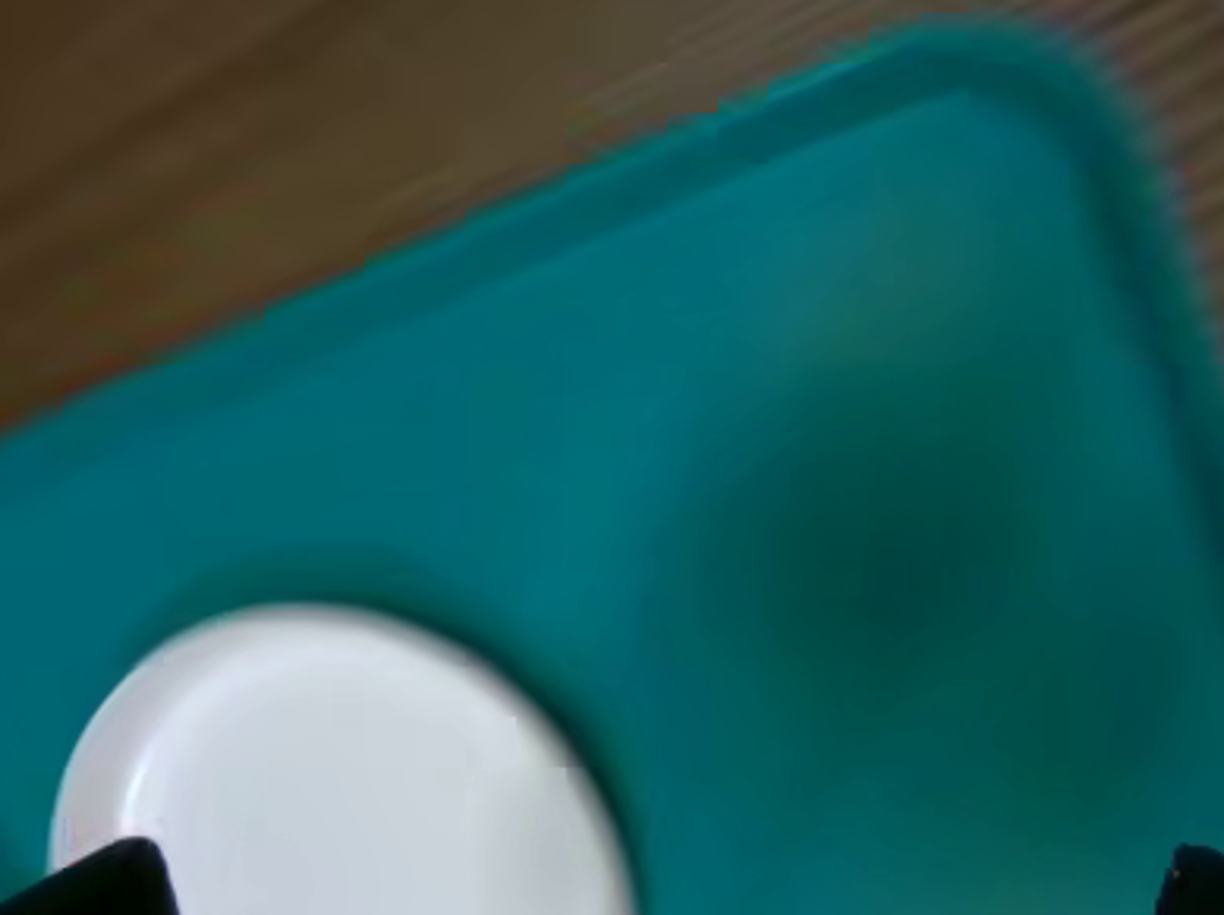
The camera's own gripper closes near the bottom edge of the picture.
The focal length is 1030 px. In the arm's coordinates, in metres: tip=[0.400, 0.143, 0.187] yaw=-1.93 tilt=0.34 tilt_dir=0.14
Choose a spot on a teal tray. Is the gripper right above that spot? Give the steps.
Teal tray: at (763, 432)
Going straight down, the gripper lands at: (776, 558)
Error right in the picture ≈ -0.004 m
Error up in the picture ≈ 0.035 m
Picture right, in the arm's axes = (cos(yaw), sin(yaw)) = (cos(-1.93), sin(-1.93)) = (-0.352, -0.936)
Picture up, in the arm's axes = (-sin(yaw), cos(yaw)) = (0.936, -0.352)
Move = error right × picture right + error up × picture up = -0.004 × (-0.352, -0.936) + 0.035 × (0.936, -0.352) = (0.034, -0.009) m
Target = tip + move = (0.400, 0.143) + (0.034, -0.009) = (0.434, 0.134) m
Length of the move = √(0.034² + (-0.009)²) = 0.035 m
Lined up (within 0.02 m)? 0.035 ≥ 0.02, so no
